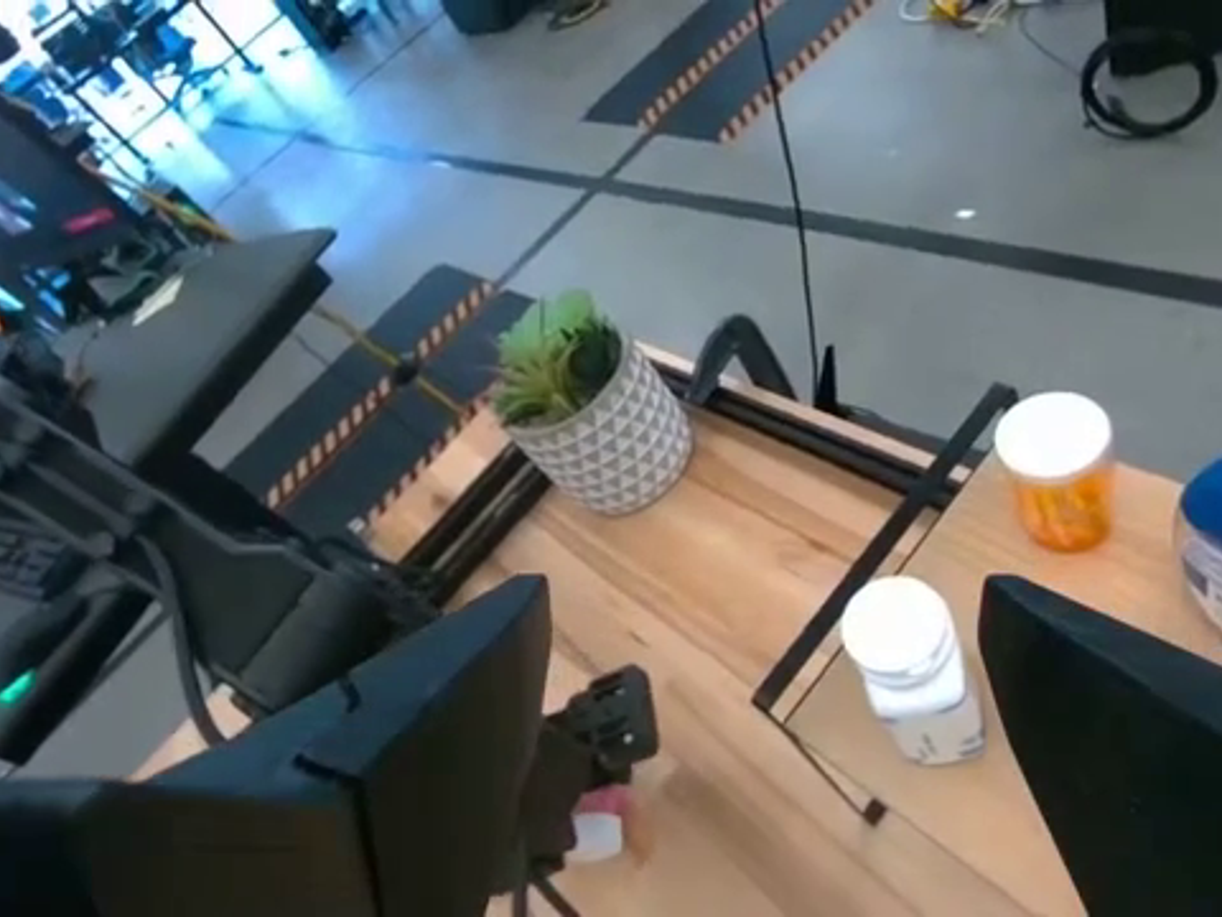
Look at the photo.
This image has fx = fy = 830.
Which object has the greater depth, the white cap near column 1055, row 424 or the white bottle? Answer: white cap
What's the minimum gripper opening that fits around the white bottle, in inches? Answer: 1.6
